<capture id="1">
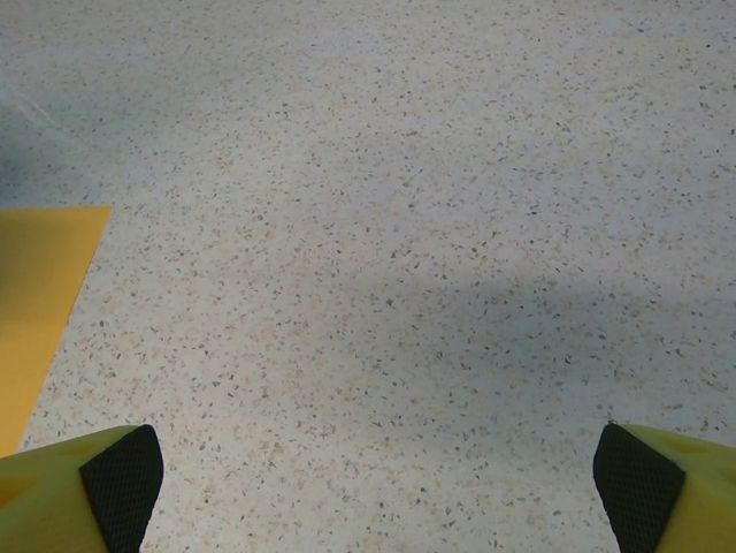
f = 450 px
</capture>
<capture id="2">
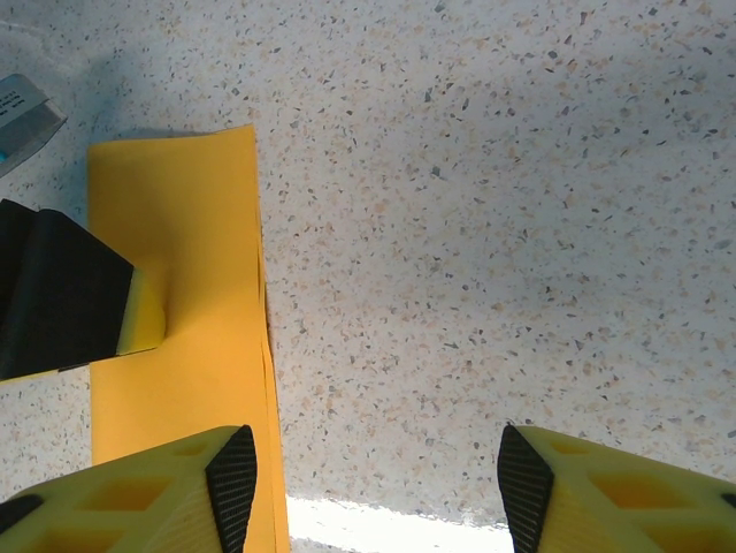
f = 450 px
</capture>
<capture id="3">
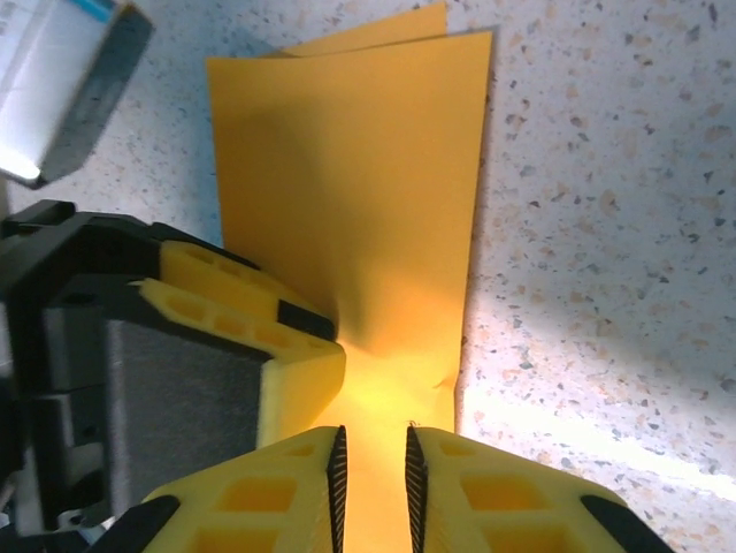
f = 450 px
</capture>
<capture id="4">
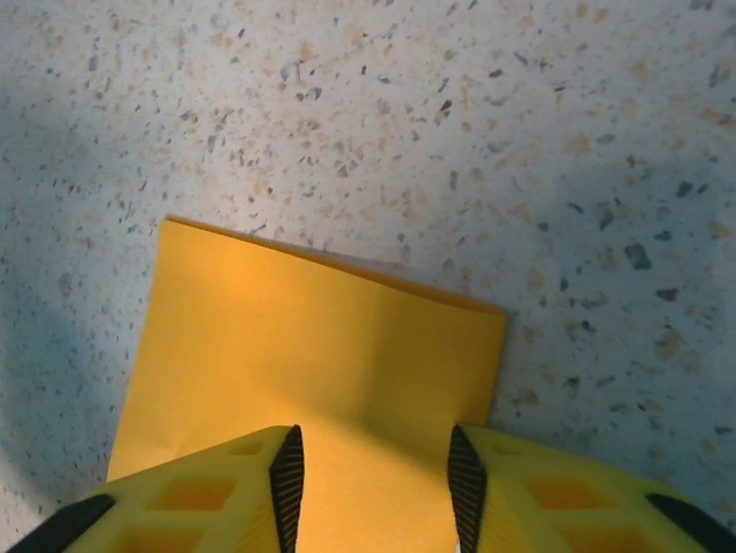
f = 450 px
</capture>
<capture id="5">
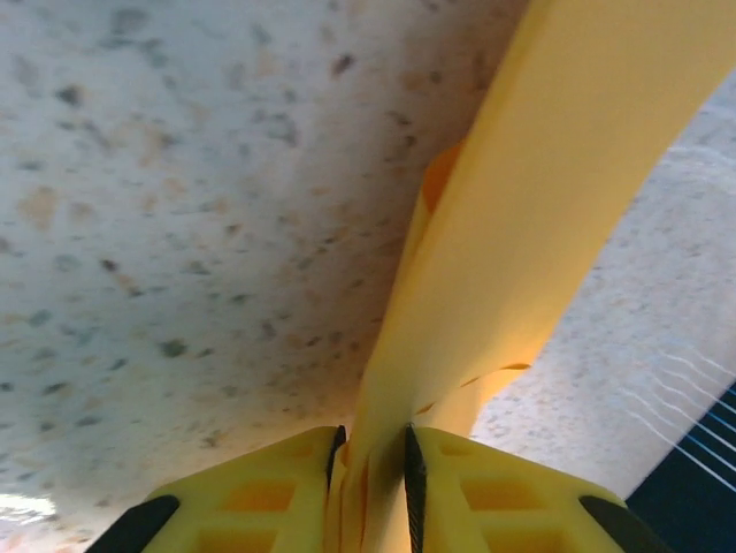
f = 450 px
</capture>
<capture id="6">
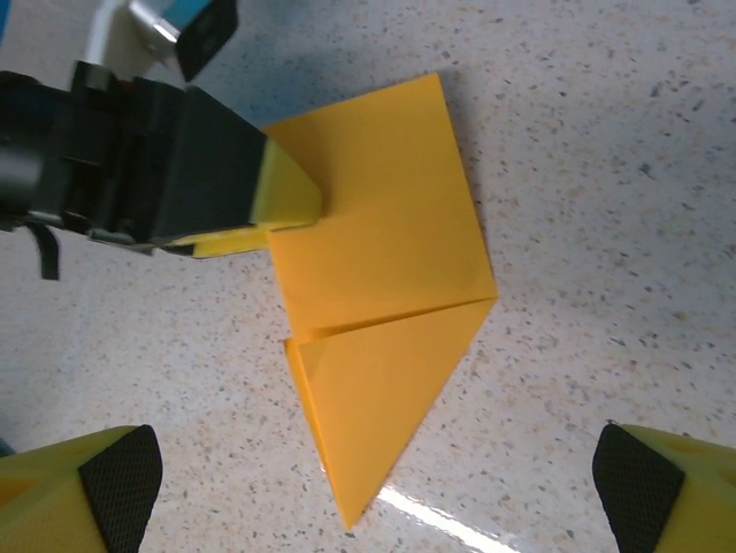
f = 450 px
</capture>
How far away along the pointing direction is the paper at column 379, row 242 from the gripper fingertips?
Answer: 13.1 cm
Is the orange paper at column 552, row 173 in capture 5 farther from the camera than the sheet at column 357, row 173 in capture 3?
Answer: no
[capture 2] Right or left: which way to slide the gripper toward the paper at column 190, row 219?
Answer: left
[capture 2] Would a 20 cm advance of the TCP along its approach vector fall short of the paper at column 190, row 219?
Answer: no
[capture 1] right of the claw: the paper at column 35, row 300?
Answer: no
